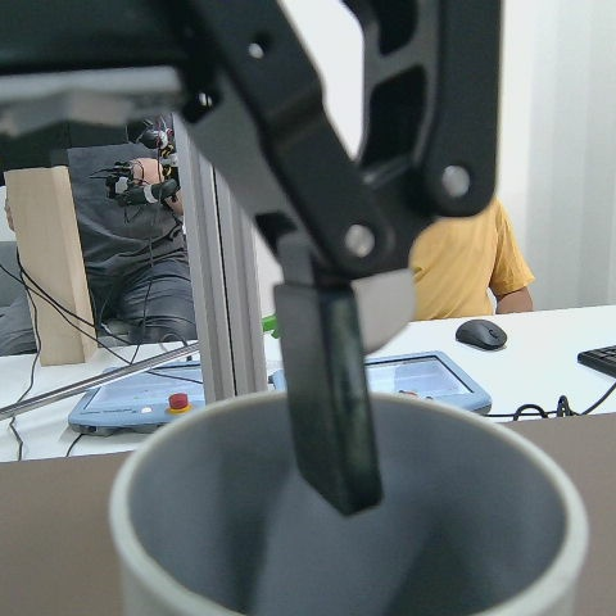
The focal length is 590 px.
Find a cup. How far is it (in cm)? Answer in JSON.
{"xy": [478, 526], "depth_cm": 13.6}
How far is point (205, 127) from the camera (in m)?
0.100
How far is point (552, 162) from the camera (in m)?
2.465
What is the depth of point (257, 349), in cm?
56.4
